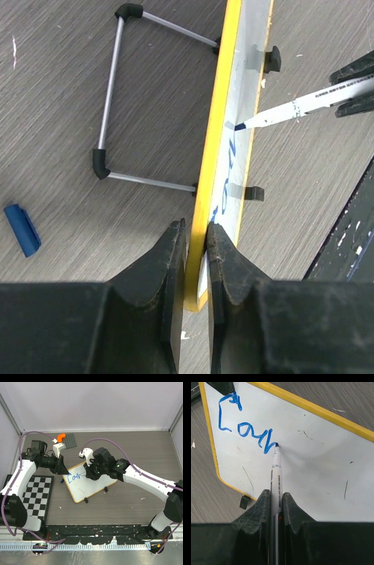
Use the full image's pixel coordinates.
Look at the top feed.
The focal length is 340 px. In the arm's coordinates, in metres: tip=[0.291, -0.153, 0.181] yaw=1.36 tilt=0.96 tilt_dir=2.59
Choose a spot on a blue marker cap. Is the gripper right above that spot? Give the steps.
Blue marker cap: at (22, 229)
Spot straight below the gripper: (115, 210)
Error right in the image ≈ -0.073 m
Error up in the image ≈ -0.012 m
Image right, in the arm's axes = (cos(yaw), sin(yaw)) = (cos(1.36), sin(1.36)) = (0.209, 0.978)
Image up, in the arm's axes = (-sin(yaw), cos(yaw)) = (-0.978, 0.209)
Move = error right × image right + error up × image up = -0.073 × (0.209, 0.978) + (-0.012) × (-0.978, 0.209) = (-0.004, -0.074) m
Goal = tip + move = (0.291, -0.153) + (-0.004, -0.074) = (0.287, -0.227) m
Length of the move = √((-0.004)² + (-0.074)²) = 0.074 m
Lined up (within 0.02 m)? 0.074 ≥ 0.02, so no
